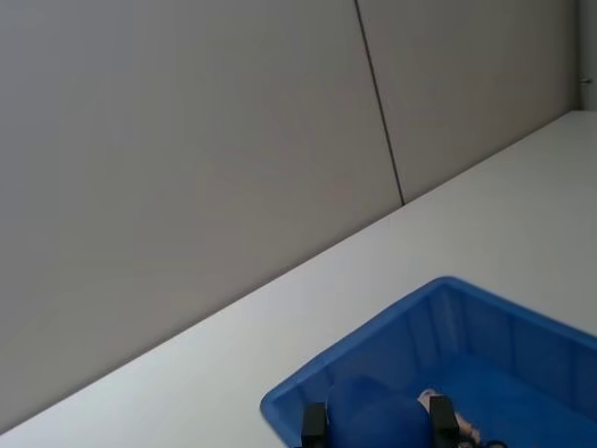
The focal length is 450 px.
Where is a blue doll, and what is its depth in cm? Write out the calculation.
Position in the image: (381, 446)
Edge pixels: (330, 443), (431, 441)
Apparent size = sqrt((431 - 330)^2 + (443 - 441)^2) = 101 px
Real size ≈ 3.6 cm
Distance from the camera = focal length * real size / apparent size = 450 * 3.6 / 101 = 16.0 cm
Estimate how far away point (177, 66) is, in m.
0.455
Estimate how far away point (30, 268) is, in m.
0.425
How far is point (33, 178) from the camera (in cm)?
40.9
